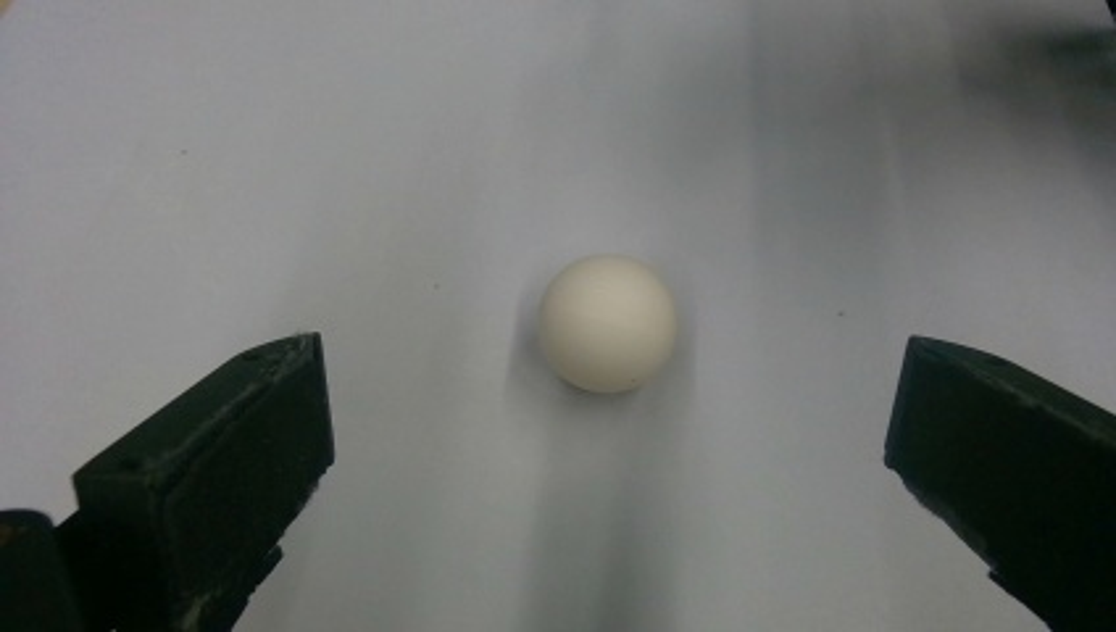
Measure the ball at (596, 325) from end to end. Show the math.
Physical size: about 3.9 cm
Edge pixels: (538, 325), (677, 325)
Size in the image = 677 - 538 = 139 px
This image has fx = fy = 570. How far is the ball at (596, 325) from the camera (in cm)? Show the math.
Distance = focal length * physical size / size in the image = 570 * 3.9 / 139 = 16.0 cm
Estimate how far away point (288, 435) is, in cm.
7.4
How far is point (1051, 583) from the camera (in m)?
0.062
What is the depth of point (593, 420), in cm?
17.9
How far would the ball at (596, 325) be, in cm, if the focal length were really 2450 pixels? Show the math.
Distance = focal length * physical size / size in the image = 2450 * 3.9 / 139 = 68.7 cm
